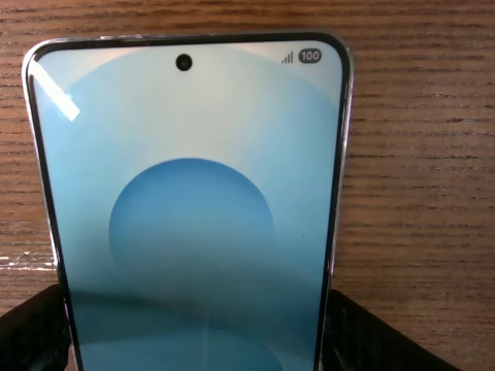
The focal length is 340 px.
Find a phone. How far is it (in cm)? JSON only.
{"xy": [190, 124], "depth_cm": 7.4}
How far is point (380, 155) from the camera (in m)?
0.085
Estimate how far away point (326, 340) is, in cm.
9.1
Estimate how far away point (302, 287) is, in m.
0.087
